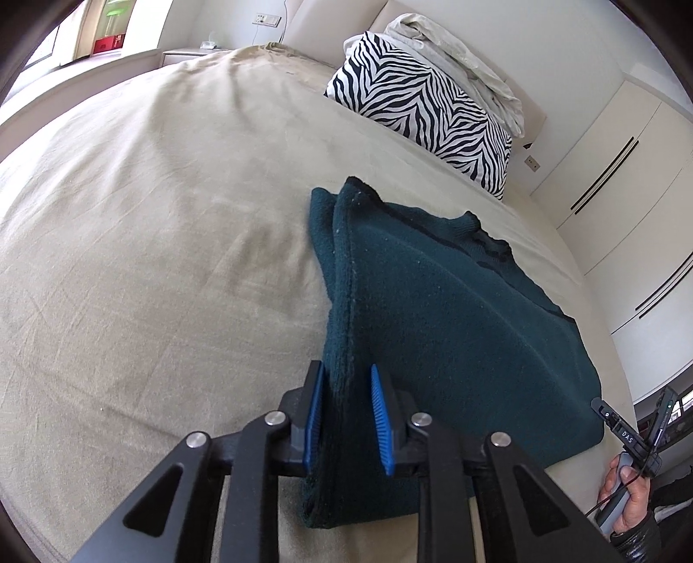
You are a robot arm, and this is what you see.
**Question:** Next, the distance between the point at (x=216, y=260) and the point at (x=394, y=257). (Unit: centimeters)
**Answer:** 12 centimeters

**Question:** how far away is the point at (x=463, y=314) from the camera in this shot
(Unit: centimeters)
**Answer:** 19 centimeters

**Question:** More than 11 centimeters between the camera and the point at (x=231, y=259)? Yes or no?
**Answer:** yes

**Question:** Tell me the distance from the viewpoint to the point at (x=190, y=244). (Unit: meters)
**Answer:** 0.13 meters

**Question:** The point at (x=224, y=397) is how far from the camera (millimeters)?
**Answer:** 103 millimeters

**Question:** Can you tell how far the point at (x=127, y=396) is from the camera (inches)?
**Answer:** 3 inches

